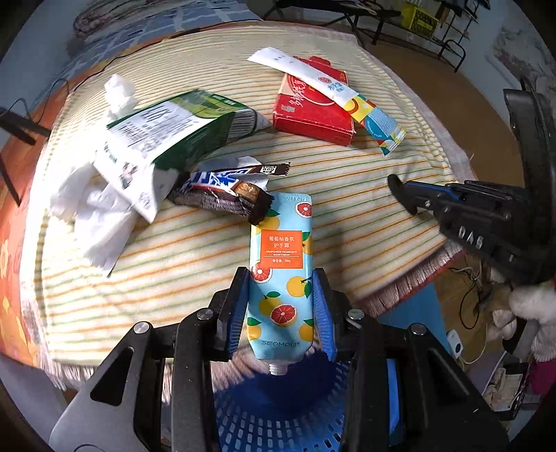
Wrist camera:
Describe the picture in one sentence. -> A black gripper holds a light blue, fruit-patterned package above a blue basket, beside a round table with boxes, a tube, a dark wrapper and crumpled white tissue on a striped cloth.
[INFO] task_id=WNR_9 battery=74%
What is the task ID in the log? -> WNR_9
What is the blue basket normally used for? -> Holding or carrying things
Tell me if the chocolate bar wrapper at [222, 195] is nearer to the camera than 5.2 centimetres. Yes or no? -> no
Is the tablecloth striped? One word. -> Yes
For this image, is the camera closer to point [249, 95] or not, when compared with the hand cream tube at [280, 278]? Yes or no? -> no
